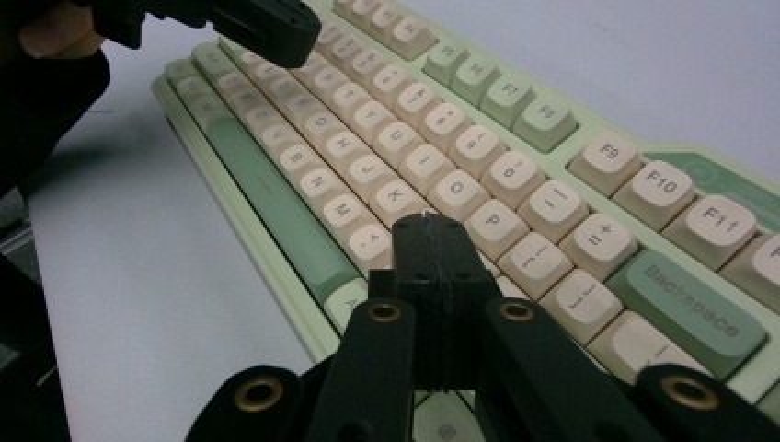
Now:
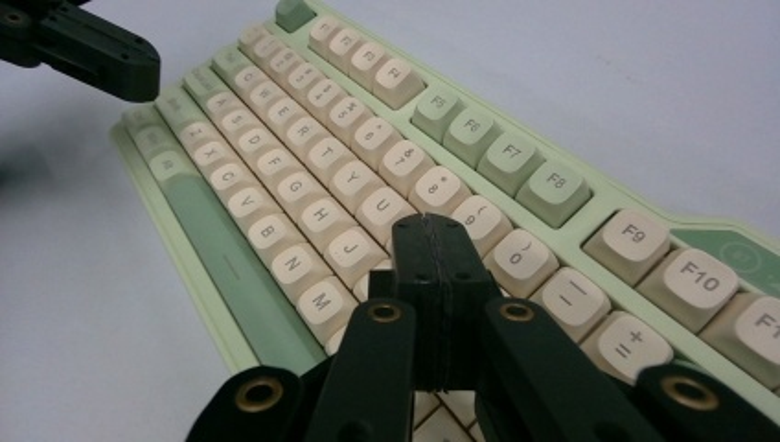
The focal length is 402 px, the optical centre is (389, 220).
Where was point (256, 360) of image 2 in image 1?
[285, 257]
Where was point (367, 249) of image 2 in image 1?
[381, 169]
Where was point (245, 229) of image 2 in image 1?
[276, 156]
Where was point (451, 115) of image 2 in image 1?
[458, 61]
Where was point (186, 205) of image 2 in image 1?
[223, 138]
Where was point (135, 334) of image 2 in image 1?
[175, 251]
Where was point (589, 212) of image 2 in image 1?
[574, 140]
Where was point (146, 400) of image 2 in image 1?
[186, 302]
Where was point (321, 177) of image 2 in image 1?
[342, 115]
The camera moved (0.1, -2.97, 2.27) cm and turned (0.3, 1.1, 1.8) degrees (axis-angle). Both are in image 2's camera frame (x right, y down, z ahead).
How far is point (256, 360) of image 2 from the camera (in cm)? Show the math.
In image 1: (285, 257)
Lens distortion: small
Corrected for the turn = (285, 257) rotated by (-0.3, -1.1, -1.8) degrees = (278, 263)
Parallax in y = 263 - 360 = -97 px
Pixels from centre = 263 - 220 = 43 px
Depth = (focal length × move down - pixels from centre × move ahead) / parallax = (402 × (-2.97) - 43 × 2.27) / (-97) = (-1193.94 - 97.61) / (-97) = -1291.55 / (-97) = 13.3 cm
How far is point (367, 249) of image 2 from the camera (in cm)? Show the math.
In image 1: (381, 169)
Lens distortion: small
Corrected for the turn = (381, 169) rotated by (-0.3, -1.1, -1.8) degrees = (372, 172)
Parallax in y = 172 - 249 = -77 px
Pixels from centre = 172 - 220 = -48 px
Depth = (focal length × move down - pixels from centre × move ahead) / parallax = (402 × (-2.97) - (-48) × 2.27) / (-77) = (-1193.94 - (-108.96)) / (-77) = -1084.98 / (-77) = 14.1 cm
